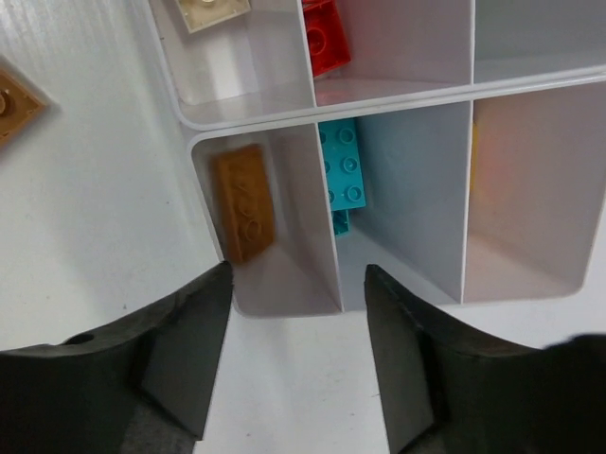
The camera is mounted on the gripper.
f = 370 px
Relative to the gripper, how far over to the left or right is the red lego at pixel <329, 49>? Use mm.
14 mm right

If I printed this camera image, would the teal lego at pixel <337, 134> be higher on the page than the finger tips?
yes

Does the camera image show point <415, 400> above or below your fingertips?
below

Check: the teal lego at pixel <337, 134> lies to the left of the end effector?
no

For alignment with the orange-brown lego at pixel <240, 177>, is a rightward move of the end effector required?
no

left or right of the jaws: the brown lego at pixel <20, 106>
left

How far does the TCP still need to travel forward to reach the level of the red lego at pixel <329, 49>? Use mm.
113 mm

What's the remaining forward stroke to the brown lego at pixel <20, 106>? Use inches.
2.8 in

